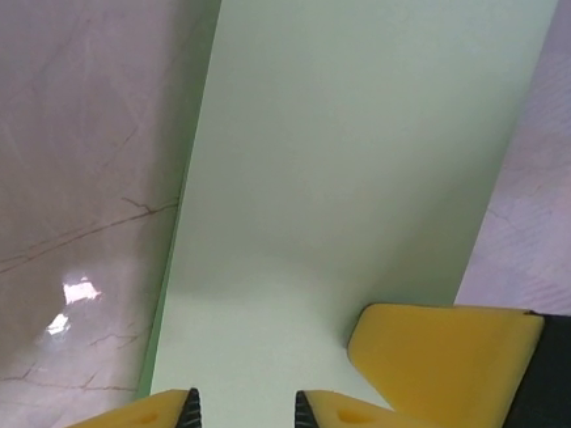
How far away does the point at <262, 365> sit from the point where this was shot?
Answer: 12.4 cm.
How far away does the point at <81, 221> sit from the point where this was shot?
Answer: 9.1 cm.
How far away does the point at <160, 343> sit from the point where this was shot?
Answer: 11.4 cm.
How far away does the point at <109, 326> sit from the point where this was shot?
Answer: 10.4 cm.
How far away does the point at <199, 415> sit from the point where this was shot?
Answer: 8.9 cm.
